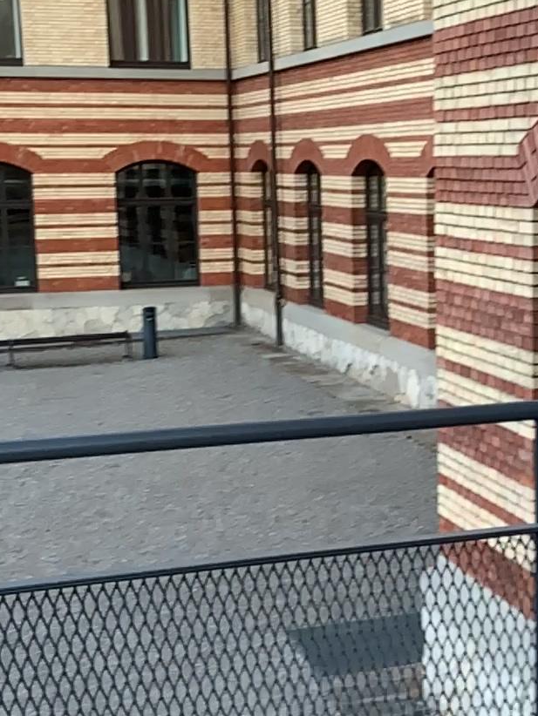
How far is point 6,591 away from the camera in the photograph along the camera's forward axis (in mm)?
2089

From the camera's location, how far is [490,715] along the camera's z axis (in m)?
2.33

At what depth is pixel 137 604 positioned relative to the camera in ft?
7.04

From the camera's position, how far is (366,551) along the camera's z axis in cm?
223

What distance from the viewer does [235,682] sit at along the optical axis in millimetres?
2207

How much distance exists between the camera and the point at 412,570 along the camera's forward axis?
2.26 m
